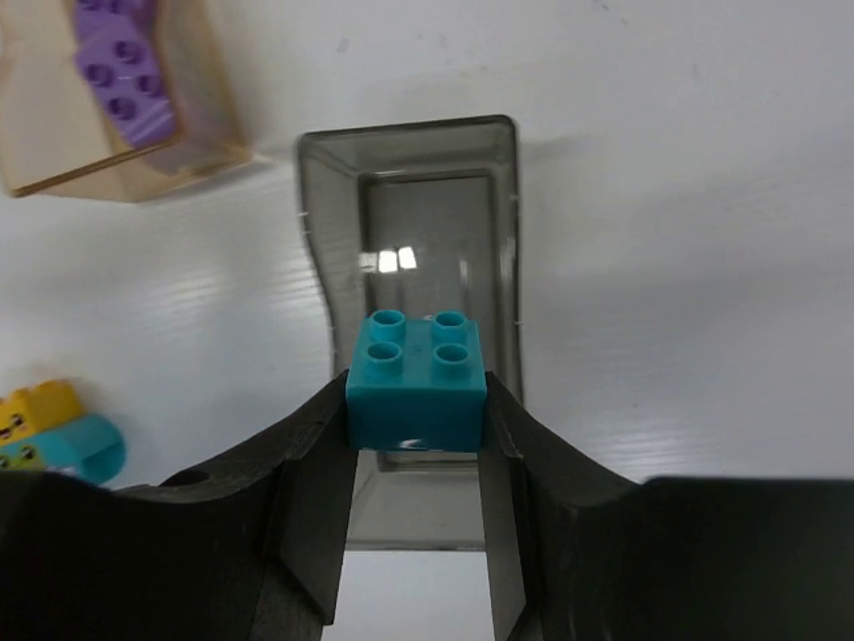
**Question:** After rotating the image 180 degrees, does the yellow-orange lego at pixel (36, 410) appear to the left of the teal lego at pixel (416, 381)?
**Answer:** No

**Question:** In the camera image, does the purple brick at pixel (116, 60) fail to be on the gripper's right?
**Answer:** Yes

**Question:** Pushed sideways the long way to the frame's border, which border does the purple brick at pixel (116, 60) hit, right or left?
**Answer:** Right

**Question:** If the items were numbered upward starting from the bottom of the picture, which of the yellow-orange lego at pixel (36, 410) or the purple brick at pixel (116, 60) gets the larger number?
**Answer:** The purple brick

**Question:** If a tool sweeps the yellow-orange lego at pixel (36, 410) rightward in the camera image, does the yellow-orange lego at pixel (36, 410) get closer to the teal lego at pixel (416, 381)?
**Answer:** Yes

